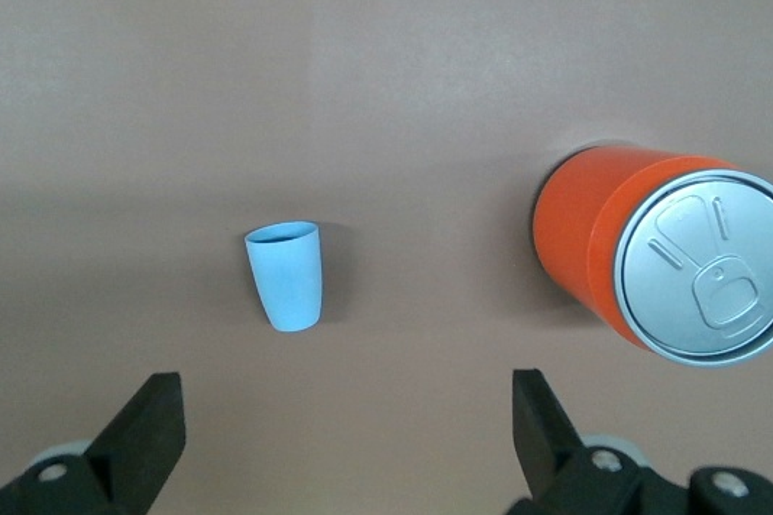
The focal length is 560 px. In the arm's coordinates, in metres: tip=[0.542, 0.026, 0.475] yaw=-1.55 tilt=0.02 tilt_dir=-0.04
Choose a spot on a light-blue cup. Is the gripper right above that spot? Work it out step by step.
Light-blue cup: at (284, 252)
Where the gripper would land: (371, 188)
Gap right in the image ≈ -0.091 m
Gap up in the image ≈ -0.058 m
Image right, in the arm's axes = (cos(yaw), sin(yaw)) = (cos(-1.55), sin(-1.55)) = (0.021, -1.000)
Image up, in the arm's axes = (-sin(yaw), cos(yaw)) = (1.000, 0.021)
Move = gap right × image right + gap up × image up = -0.091 × (0.021, -1.000) + (-0.058) × (1.000, 0.021) = (-0.060, 0.090) m
New position = tip + move = (0.542, 0.026) + (-0.060, 0.090) = (0.482, 0.116) m
Distance to move = √((-0.060)² + 0.090²) = 0.108 m
Lined up (within 0.02 m)? 0.108 ≥ 0.02, so no
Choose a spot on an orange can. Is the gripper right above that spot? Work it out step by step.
Orange can: at (679, 246)
Where the gripper would land: (371, 188)
Gap right in the image ≈ 0.258 m
Gap up in the image ≈ -0.030 m
Image right, in the arm's axes = (cos(yaw), sin(yaw)) = (cos(-1.55), sin(-1.55)) = (0.021, -1.000)
Image up, in the arm's axes = (-sin(yaw), cos(yaw)) = (1.000, 0.021)
Move = gap right × image right + gap up × image up = 0.258 × (0.021, -1.000) + (-0.030) × (1.000, 0.021) = (-0.025, -0.259) m
New position = tip + move = (0.542, 0.026) + (-0.025, -0.259) = (0.517, -0.233) m
Distance to move = √((-0.025)² + (-0.259)²) = 0.260 m
Lined up (within 0.02 m)? 0.260 ≥ 0.02, so no
